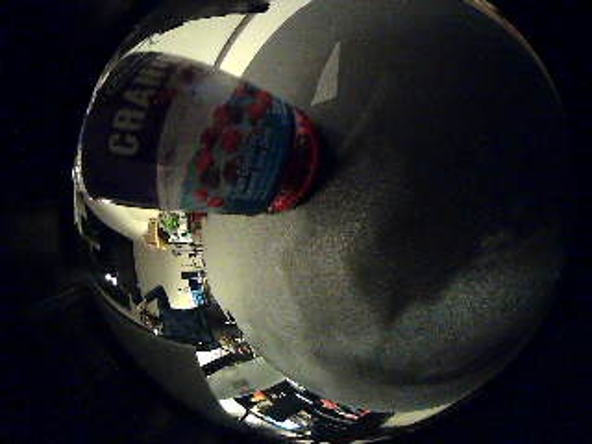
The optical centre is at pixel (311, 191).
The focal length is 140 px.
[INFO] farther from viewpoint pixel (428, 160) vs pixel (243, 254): Pixel (243, 254)
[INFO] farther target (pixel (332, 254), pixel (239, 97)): Pixel (332, 254)
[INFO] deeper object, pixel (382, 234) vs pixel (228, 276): Pixel (228, 276)
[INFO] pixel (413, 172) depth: 4.6 cm
